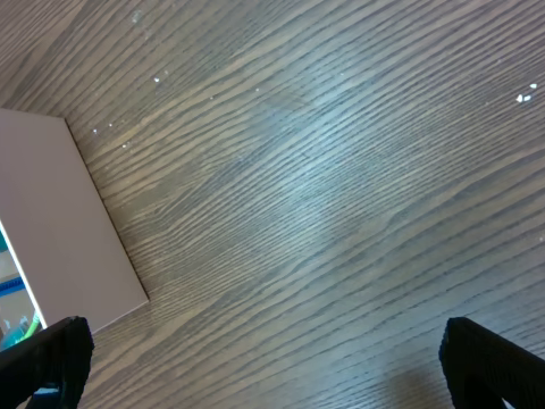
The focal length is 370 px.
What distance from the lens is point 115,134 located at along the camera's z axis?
12.55 inches

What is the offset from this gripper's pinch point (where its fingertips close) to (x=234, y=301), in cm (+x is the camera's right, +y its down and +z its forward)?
(-2.8, 4.6, 20.8)

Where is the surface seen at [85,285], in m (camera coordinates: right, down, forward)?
(-0.138, 0.060, 0.267)

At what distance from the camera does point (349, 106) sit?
0.27 m

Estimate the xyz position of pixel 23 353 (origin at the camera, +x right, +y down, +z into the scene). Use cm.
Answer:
(-4.9, 2.9, 7.0)

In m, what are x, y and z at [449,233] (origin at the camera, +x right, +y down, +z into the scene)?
(0.121, 0.020, 0.257)

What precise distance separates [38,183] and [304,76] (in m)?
0.21

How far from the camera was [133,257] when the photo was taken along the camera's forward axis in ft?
1.07

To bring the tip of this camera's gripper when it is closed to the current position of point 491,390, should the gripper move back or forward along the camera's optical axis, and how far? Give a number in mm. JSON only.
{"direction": "back", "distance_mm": 18}

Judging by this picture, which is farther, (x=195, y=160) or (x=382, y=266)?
(x=195, y=160)

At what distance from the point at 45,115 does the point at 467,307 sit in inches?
15.27

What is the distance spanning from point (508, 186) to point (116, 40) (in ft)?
1.06

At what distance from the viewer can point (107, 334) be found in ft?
1.11

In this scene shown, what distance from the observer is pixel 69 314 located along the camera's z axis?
0.24m

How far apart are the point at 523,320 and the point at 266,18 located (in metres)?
0.28

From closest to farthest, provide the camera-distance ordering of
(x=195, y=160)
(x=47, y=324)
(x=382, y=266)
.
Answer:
1. (x=47, y=324)
2. (x=382, y=266)
3. (x=195, y=160)

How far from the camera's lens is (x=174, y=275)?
0.32 meters

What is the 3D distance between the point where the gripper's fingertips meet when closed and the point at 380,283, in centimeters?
19.6

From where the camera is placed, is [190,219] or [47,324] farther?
[190,219]

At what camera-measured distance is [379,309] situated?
0.896 feet

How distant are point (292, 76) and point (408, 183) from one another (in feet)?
0.38

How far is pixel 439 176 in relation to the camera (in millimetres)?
255

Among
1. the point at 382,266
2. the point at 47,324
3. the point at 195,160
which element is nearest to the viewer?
the point at 47,324

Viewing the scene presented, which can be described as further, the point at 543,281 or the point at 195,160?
the point at 195,160

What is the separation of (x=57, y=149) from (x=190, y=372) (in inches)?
8.79

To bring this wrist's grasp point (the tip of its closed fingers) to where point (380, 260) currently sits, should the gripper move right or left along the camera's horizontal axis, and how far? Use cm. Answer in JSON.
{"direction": "right", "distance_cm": 8.2}

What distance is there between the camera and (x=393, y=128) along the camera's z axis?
0.853ft
